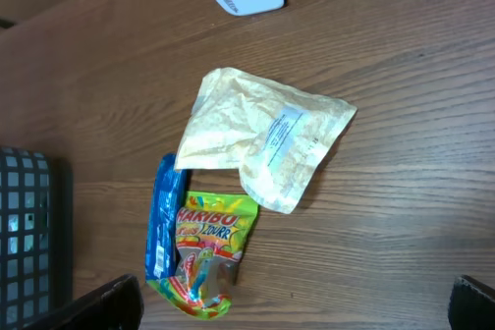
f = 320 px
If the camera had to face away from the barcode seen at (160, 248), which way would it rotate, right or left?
right
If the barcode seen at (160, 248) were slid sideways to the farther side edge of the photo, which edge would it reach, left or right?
right
